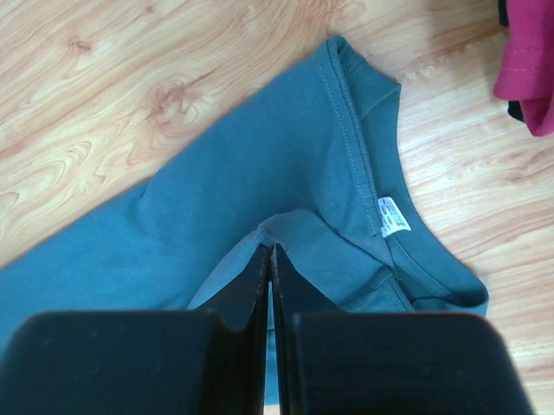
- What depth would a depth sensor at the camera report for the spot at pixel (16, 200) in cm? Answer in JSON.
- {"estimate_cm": 28.4}
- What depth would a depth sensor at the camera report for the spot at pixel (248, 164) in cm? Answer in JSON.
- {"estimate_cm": 22.6}
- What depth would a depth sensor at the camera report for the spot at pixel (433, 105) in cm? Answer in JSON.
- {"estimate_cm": 19.6}
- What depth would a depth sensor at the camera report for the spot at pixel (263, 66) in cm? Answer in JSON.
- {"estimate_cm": 20.4}
